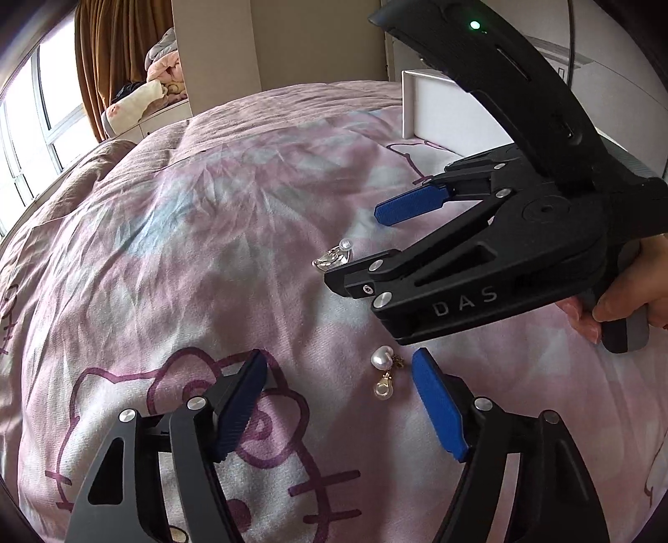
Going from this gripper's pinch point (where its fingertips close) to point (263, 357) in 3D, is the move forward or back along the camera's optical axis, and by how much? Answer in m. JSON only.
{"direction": "back", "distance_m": 0.019}

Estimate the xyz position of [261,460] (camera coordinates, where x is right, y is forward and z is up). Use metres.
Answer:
(-0.031, 0.086, -0.071)

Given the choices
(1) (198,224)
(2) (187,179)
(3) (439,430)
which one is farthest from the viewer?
(2) (187,179)

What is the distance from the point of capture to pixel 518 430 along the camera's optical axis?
0.058 metres

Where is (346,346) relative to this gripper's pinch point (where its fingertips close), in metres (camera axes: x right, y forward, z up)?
(0.005, -0.002, 0.005)

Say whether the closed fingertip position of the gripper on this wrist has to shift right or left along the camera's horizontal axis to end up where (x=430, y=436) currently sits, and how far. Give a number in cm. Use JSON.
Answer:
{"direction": "right", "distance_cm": 4.4}

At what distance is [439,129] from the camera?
262 mm

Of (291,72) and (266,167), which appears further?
(291,72)

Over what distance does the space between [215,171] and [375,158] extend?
17.0 centimetres

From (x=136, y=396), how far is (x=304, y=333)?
98 millimetres

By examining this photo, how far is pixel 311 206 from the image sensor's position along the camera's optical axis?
19.5 centimetres

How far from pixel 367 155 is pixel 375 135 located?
0.219ft

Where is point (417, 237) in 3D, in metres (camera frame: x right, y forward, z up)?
(0.060, 0.181, 0.037)

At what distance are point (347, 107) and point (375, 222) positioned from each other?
0.334m

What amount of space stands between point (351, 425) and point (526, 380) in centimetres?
10.4

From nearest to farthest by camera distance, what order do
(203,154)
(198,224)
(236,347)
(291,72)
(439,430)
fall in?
(439,430) < (236,347) < (198,224) < (203,154) < (291,72)

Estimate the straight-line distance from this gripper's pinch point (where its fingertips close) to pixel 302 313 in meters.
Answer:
0.029

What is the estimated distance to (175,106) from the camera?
101.2 cm

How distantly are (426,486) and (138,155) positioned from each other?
61.1cm

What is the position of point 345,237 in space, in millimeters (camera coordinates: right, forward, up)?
(6, 178, 36)

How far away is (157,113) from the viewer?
38.70 inches

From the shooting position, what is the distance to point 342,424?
10.2cm

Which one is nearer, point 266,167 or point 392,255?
point 392,255

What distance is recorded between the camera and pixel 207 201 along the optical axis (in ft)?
0.639

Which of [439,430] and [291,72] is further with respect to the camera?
[291,72]

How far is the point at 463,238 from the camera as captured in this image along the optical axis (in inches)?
3.32

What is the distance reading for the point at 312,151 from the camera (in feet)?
0.828
